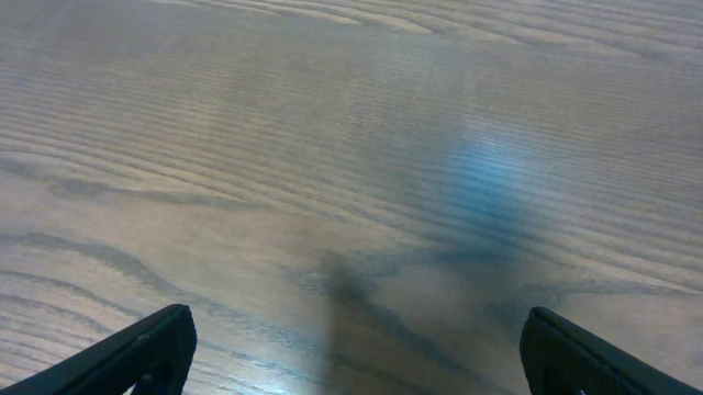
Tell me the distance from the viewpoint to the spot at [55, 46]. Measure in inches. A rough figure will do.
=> 12 in.
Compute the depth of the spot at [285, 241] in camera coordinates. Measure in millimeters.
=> 219 mm.
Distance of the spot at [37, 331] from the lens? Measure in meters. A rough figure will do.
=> 0.20 m.
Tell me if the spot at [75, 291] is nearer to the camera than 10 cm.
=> No.
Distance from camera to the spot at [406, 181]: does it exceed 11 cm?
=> Yes.
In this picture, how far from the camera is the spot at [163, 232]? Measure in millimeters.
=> 227 mm.
